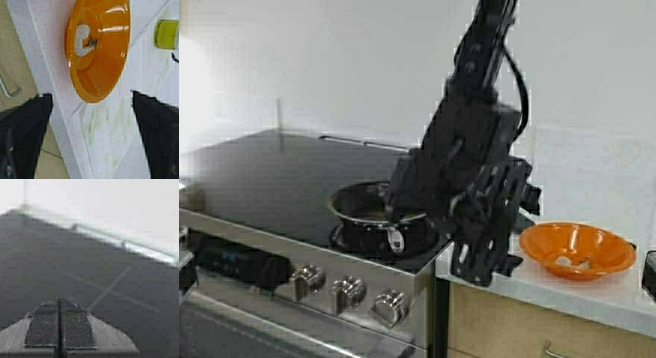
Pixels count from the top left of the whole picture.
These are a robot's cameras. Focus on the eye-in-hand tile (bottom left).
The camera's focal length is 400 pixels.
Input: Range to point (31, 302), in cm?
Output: 79.1 cm
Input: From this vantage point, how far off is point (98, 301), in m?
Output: 0.825 m
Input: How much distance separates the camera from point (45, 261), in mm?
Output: 931 mm
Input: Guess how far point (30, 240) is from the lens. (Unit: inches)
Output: 39.6 in
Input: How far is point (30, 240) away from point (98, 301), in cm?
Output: 28.2 cm
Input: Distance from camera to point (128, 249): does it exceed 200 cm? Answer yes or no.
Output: no
